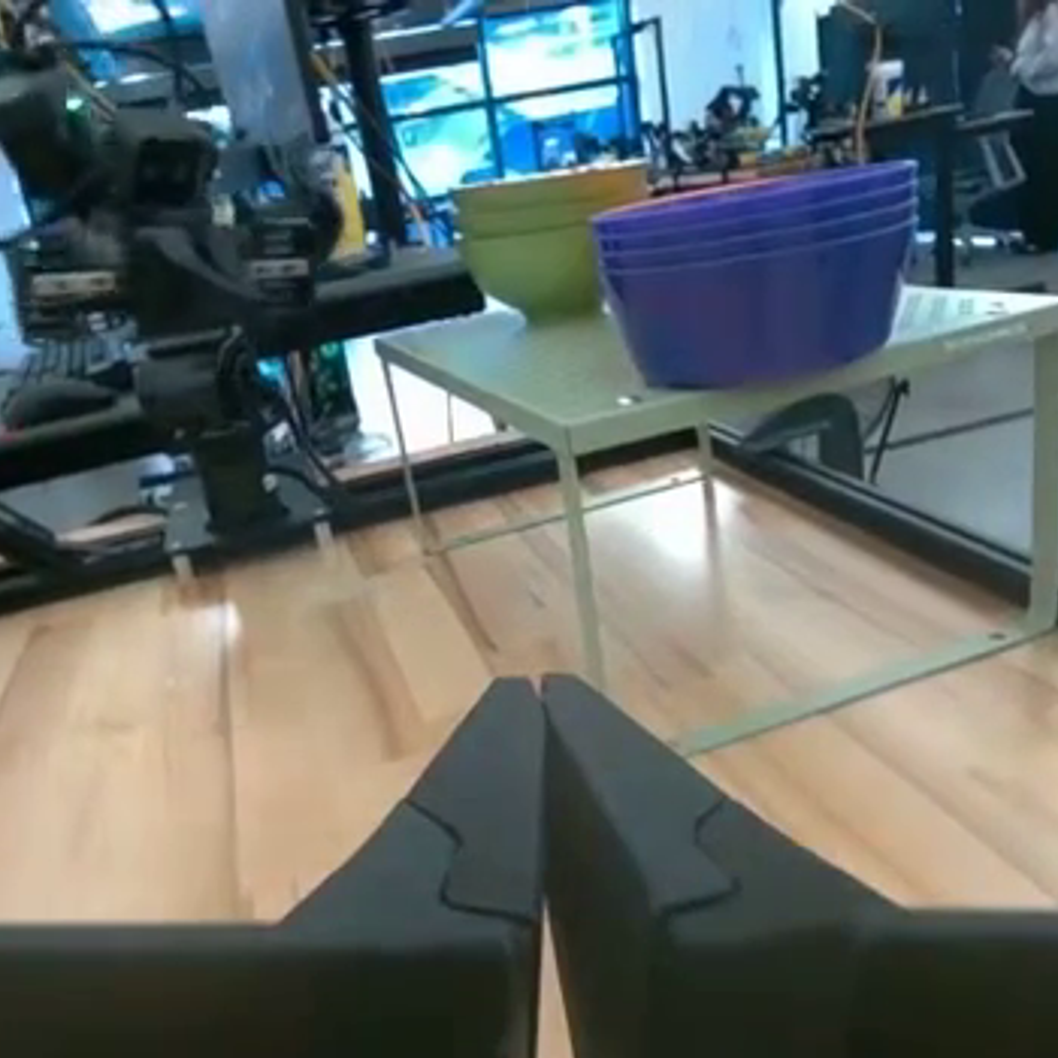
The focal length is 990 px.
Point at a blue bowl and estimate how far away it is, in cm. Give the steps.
Pixel: (778, 315)
Edge pixels: (624, 336), (898, 293)
Span in the image = sqrt((898 - 624)**2 + (336 - 293)**2) = 277 px
Physical span ~ 9.7 cm
Distance = focal length * physical span / span in the image = 990 * 9.7 / 277 = 34.7 cm
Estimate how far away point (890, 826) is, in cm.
35.6
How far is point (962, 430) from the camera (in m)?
3.216
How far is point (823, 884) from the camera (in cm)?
6.3
